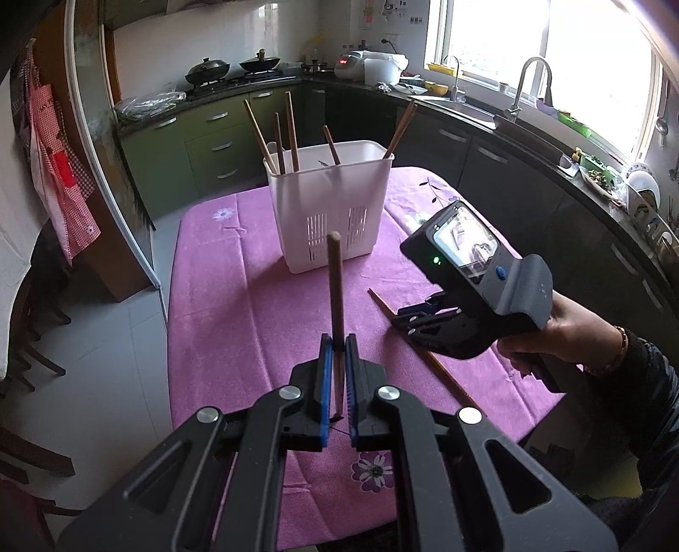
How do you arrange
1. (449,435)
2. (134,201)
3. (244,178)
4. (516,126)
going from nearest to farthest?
(449,435), (516,126), (134,201), (244,178)

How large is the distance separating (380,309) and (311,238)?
0.128m

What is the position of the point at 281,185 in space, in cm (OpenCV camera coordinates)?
(-5.7, -9.6, 25.6)

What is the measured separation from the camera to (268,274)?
371 mm

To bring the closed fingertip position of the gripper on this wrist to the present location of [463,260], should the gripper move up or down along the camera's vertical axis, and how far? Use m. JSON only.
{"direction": "up", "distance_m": 0.047}

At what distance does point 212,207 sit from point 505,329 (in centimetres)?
53.2

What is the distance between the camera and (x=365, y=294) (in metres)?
0.353

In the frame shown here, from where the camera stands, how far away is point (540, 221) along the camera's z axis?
714 millimetres

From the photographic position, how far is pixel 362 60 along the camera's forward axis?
1.137m

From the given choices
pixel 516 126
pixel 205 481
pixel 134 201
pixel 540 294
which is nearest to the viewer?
pixel 205 481

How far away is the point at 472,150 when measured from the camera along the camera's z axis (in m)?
0.828

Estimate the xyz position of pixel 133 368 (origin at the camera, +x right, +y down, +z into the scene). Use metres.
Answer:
(-0.998, 0.442, 0.932)

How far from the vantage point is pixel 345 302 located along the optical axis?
1.127 feet

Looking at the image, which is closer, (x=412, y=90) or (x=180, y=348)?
(x=180, y=348)

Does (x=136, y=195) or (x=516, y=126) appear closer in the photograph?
(x=516, y=126)

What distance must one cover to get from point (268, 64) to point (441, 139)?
1.427m

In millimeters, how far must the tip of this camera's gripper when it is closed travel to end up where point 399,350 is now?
193

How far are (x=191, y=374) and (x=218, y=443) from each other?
0.260m

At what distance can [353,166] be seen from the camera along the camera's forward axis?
0.267 m

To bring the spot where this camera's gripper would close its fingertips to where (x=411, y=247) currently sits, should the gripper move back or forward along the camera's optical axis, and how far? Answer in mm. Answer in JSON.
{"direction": "forward", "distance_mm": 55}

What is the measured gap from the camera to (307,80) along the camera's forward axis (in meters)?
1.400

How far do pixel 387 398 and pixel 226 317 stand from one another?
0.293m

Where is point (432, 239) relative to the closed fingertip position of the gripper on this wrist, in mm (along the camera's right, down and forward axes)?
(66, -62, 41)

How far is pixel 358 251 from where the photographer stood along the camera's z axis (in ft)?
1.268

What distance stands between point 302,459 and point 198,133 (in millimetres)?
1790

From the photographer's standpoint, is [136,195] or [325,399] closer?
[325,399]

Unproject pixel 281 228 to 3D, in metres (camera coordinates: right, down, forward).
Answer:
(-0.066, -0.060, 0.305)
